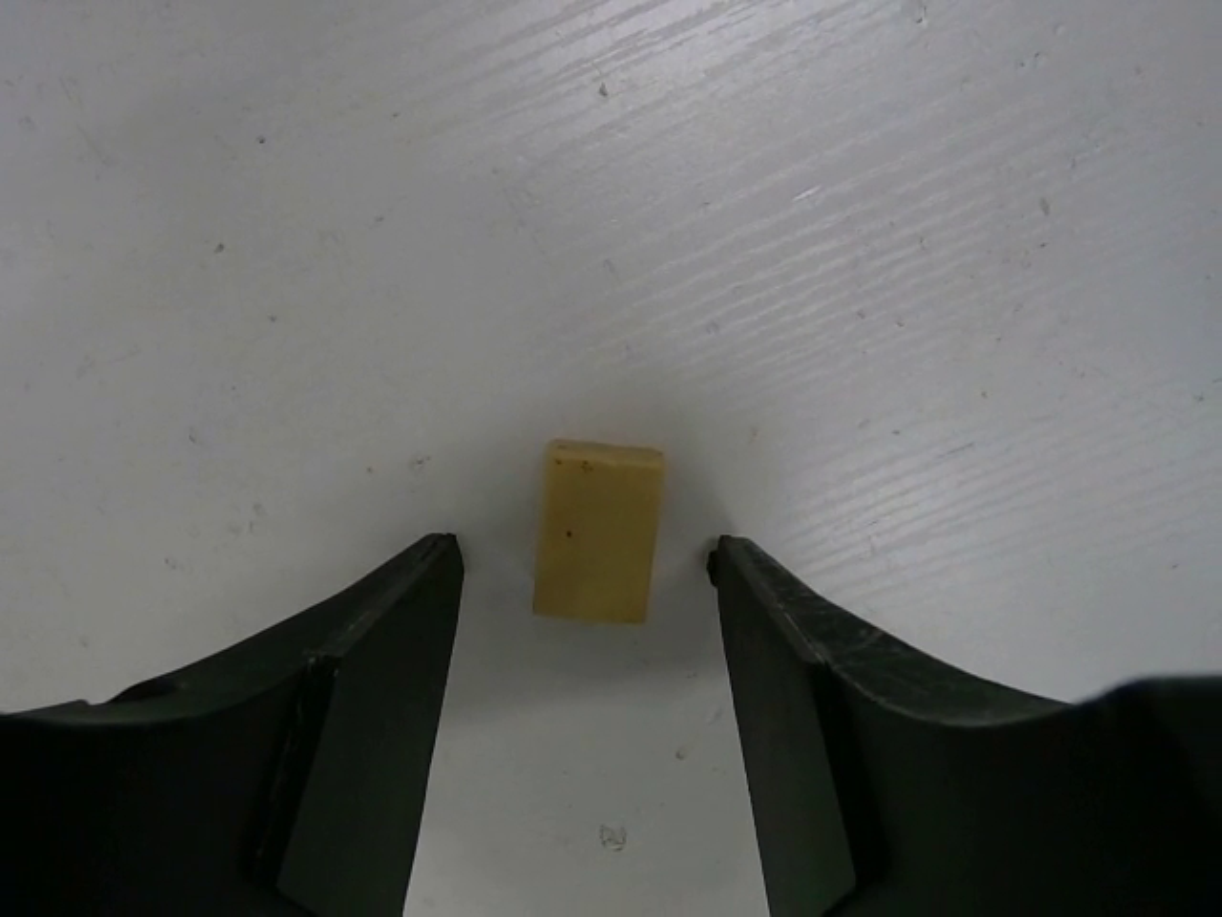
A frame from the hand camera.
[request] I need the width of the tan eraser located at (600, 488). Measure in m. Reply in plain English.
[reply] Looks like 0.021 meters.
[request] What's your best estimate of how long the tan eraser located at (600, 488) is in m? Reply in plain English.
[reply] close to 0.034 meters
